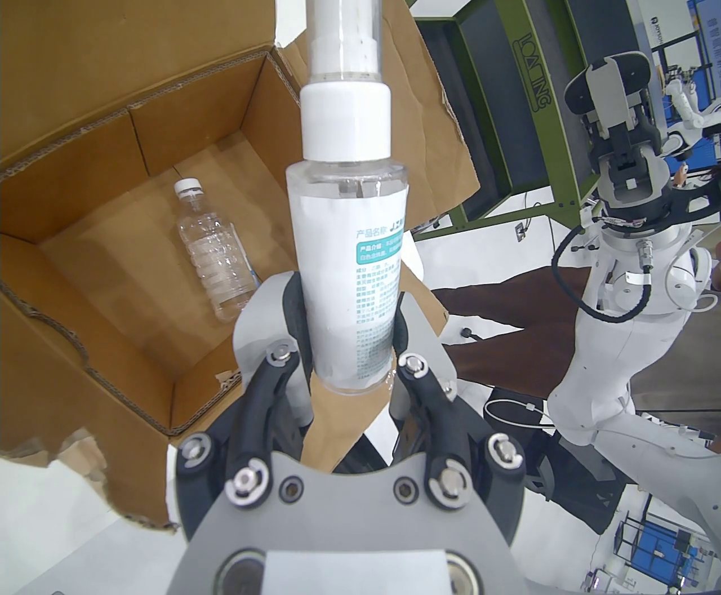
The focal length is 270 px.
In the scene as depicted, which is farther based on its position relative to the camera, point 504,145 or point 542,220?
point 542,220

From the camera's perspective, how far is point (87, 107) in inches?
6.90

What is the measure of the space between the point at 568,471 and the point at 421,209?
54.53 inches

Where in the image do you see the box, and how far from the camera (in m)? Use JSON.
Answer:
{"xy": [84, 140], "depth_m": 0.191}

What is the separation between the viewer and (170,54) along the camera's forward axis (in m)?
0.192

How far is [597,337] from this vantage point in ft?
1.222

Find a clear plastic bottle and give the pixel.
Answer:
(211, 253)

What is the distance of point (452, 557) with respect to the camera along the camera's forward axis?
0.047 metres

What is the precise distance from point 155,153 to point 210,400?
272 mm

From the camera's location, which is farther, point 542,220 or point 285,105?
point 542,220

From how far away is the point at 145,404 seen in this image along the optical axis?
222mm

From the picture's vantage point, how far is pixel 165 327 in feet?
1.116

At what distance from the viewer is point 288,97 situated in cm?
27.2

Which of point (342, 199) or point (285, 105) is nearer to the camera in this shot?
point (342, 199)

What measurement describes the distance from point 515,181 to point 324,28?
125.2cm

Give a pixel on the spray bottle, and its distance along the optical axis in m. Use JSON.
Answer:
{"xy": [350, 253], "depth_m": 0.085}

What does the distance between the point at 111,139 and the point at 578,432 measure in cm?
74.9

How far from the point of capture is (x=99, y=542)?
2.429 feet

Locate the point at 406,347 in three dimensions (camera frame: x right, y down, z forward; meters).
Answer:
(0.021, 0.018, 0.101)

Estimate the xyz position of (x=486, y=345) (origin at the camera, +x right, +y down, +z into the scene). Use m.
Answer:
(0.439, 0.149, 0.858)
